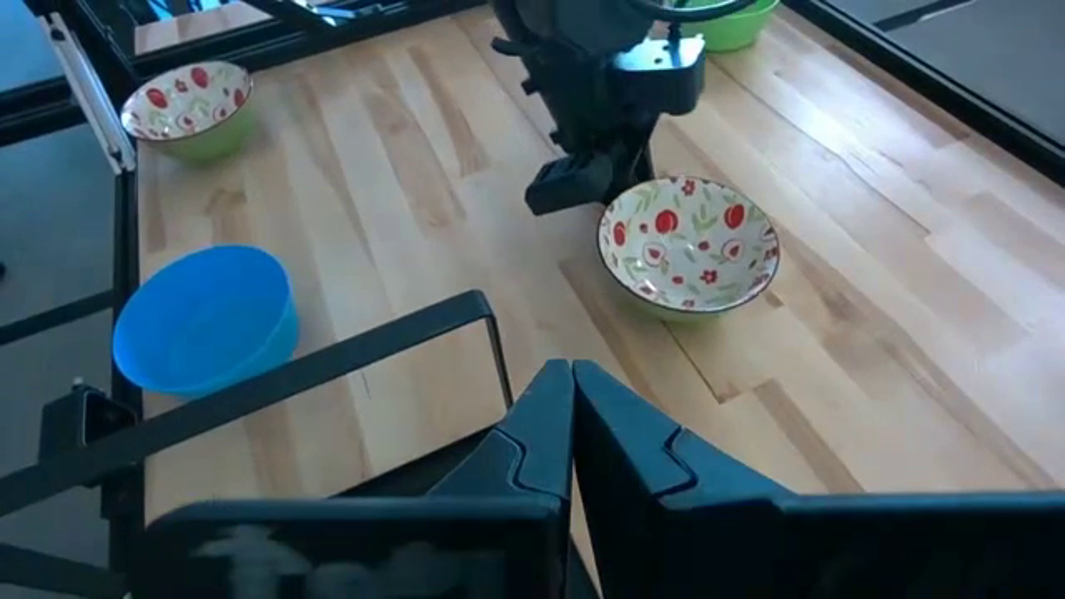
farthest of the green bowl located at (x=729, y=32) and the blue bowl located at (x=208, y=323) - The green bowl
the speckled bowl located at (x=187, y=113)_width - 12.2 centimetres
estimated depth of the speckled bowl located at (x=187, y=113) - 54.2 centimetres
dist the green bowl located at (x=729, y=32) to the blue bowl located at (x=208, y=323) - 56.1 centimetres
